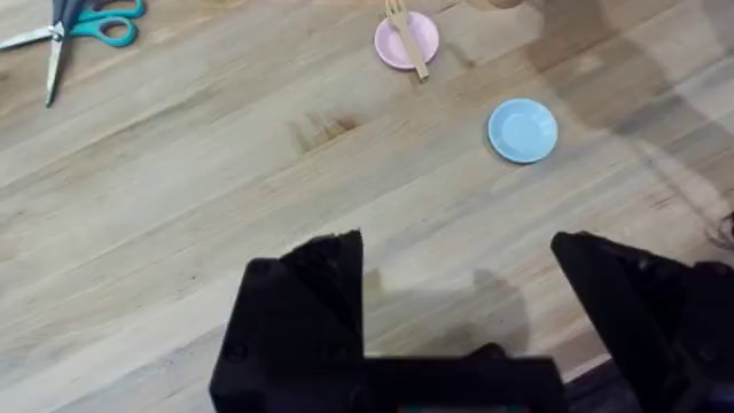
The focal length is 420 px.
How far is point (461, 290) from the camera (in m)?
0.459
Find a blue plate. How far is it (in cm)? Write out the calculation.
Location: (521, 125)
Edge pixels: (498, 106), (547, 155)
Size in pixels = √((547 − 498)² + (155 − 106)²) = 69 px
Real size ≈ 7.9 cm
Depth = focal length × real size ÷ size in pixels = 420 × 7.9 ÷ 69 = 48.1 cm
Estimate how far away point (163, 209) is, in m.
0.495
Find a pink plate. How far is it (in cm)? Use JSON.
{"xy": [388, 41], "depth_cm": 52.4}
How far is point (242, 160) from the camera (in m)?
0.504
